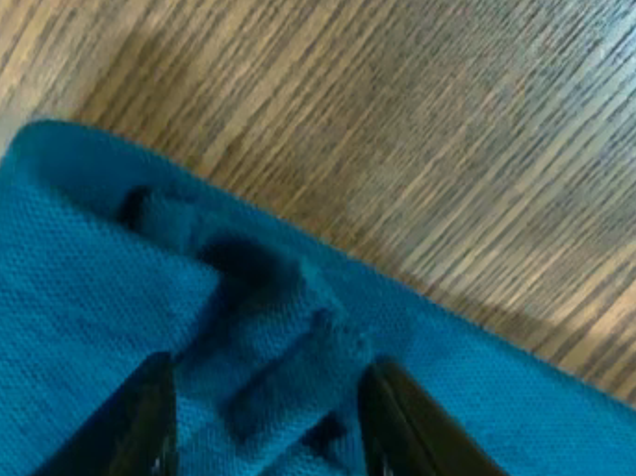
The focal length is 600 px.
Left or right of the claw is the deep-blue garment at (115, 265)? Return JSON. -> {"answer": "left"}
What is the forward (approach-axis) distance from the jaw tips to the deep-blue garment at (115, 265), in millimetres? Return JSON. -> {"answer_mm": 12}
